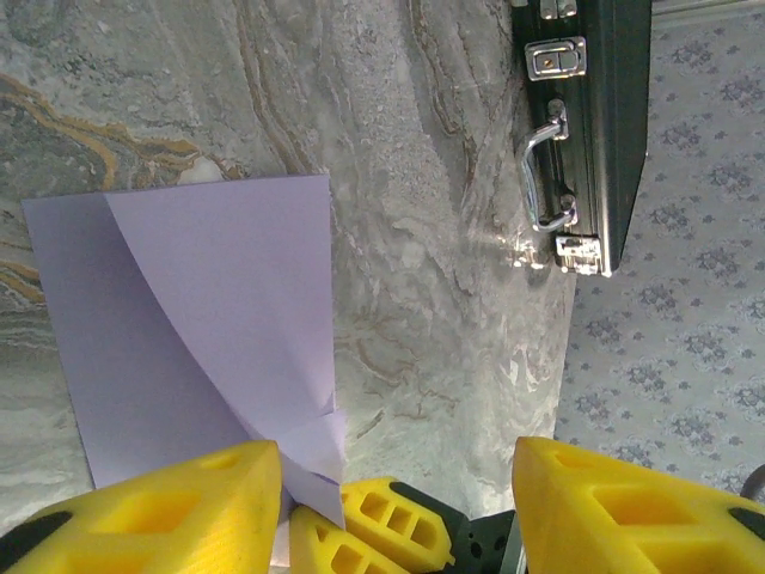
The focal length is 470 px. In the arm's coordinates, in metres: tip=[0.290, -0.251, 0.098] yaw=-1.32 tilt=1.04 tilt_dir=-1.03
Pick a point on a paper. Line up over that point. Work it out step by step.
Paper: at (189, 292)
Where the gripper would land: (150, 379)
Error right in the picture ~ 0.014 m
Error up in the picture ~ 0.024 m
Picture right, in the arm's axes = (cos(yaw), sin(yaw)) = (cos(-1.32), sin(-1.32)) = (0.248, -0.969)
Picture up, in the arm's axes = (-sin(yaw), cos(yaw)) = (0.969, 0.248)
Move = error right * picture right + error up * picture up = 0.014 * (0.248, -0.969) + 0.024 * (0.969, 0.248) = (0.027, -0.008) m
Target = tip + move = (0.290, -0.251) + (0.027, -0.008) = (0.317, -0.259) m
Length of the move = sqrt(0.027**2 + (-0.008)**2) = 0.028 m
Lined up already (within 0.02 m)? 0.028 >= 0.02, so no
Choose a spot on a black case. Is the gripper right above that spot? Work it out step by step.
Black case: at (593, 166)
Where the gripper would land: (150, 379)
Error right in the picture ~ 0.357 m
Error up in the picture ~ 0.075 m
Picture right, in the arm's axes = (cos(yaw), sin(yaw)) = (cos(-1.32), sin(-1.32)) = (0.248, -0.969)
Picture up, in the arm's axes = (-sin(yaw), cos(yaw)) = (0.969, 0.248)
Move = error right * picture right + error up * picture up = 0.357 * (0.248, -0.969) + 0.075 * (0.969, 0.248) = (0.161, -0.327) m
Target = tip + move = (0.290, -0.251) + (0.161, -0.327) = (0.451, -0.578) m
Length of the move = sqrt(0.161**2 + (-0.327)**2) = 0.364 m
Lined up (within 0.02 m)? 0.364 >= 0.02, so no
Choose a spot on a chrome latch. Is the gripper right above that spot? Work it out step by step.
Chrome latch: at (558, 59)
Where the gripper would land: (150, 379)
Error right in the picture ~ 0.286 m
Error up in the picture ~ 0.145 m
Picture right, in the arm's axes = (cos(yaw), sin(yaw)) = (cos(-1.32), sin(-1.32)) = (0.248, -0.969)
Picture up, in the arm's axes = (-sin(yaw), cos(yaw)) = (0.969, 0.248)
Move = error right * picture right + error up * picture up = 0.286 * (0.248, -0.969) + 0.145 * (0.969, 0.248) = (0.211, -0.241) m
Target = tip + move = (0.290, -0.251) + (0.211, -0.241) = (0.501, -0.492) m
Length of the move = sqrt(0.211**2 + (-0.241)**2) = 0.320 m
Lined up (within 0.02 m)? 0.320 >= 0.02, so no
